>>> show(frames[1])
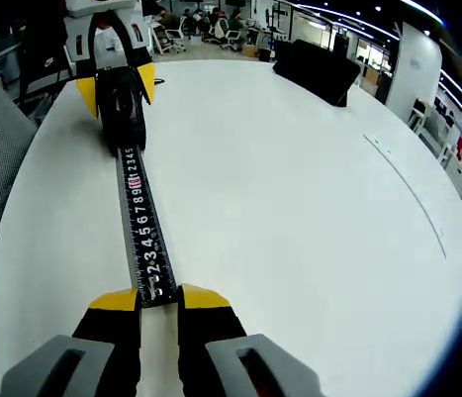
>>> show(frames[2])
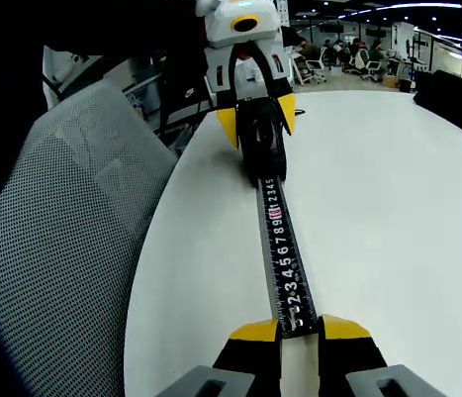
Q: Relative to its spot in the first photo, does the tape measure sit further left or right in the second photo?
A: Right.
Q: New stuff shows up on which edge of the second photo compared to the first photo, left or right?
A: Left.
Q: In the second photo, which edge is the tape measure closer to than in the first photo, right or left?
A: Right.
